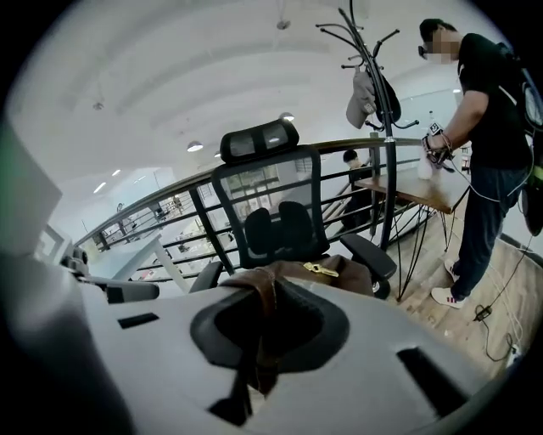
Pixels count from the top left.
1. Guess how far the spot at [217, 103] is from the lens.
roughly 112in
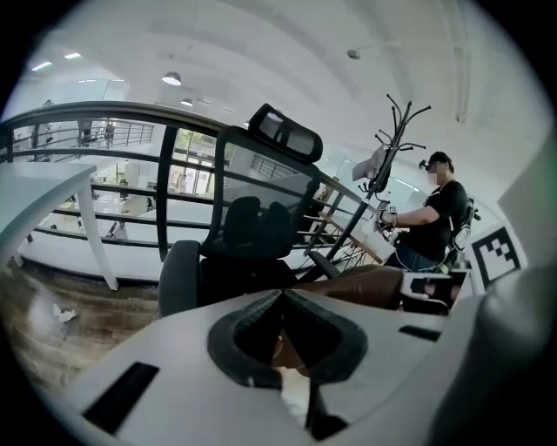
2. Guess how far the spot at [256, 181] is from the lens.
roughly 20in
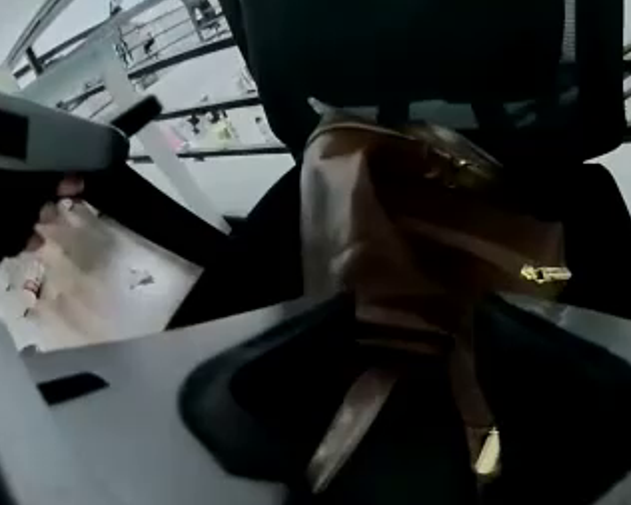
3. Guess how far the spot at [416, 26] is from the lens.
roughly 9in
